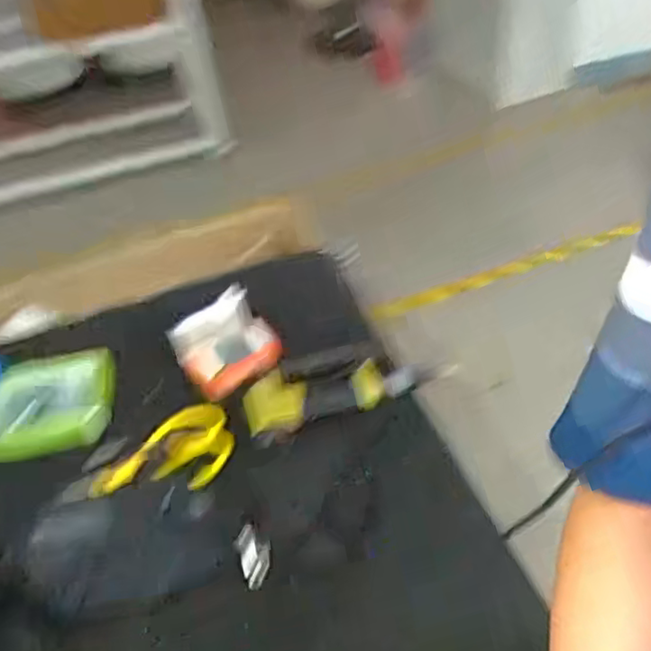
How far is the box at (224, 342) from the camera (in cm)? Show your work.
Edge pixels: (186, 375), (266, 320)
True size ≈ 14.1 cm
Size in pixels = √((266 − 186)² + (375 − 320)²) = 97 px
Focal length ≈ 640 px
Depth = focal length × true size ÷ size in pixels = 640 × 14.1 ÷ 97 = 93.0 cm
